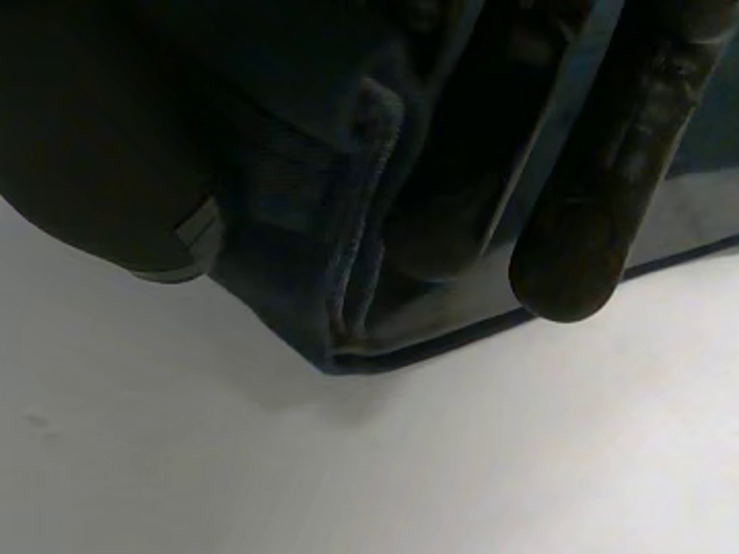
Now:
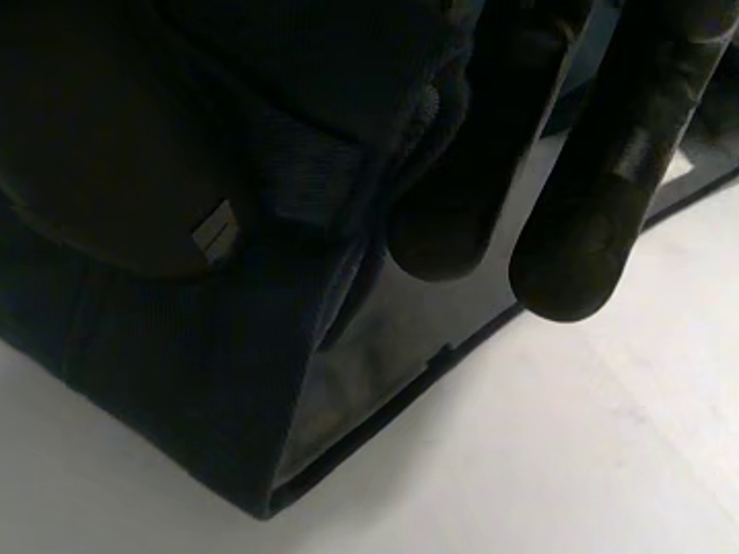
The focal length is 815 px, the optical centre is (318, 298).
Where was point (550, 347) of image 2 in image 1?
[725, 276]
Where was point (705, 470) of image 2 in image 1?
out of view
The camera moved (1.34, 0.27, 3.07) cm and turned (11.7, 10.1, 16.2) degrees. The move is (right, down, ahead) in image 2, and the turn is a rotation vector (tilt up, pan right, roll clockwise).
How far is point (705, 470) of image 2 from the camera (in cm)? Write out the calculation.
Match in image 1: out of view, so can't triangulate
Estimated depth ≈ 21.7 cm
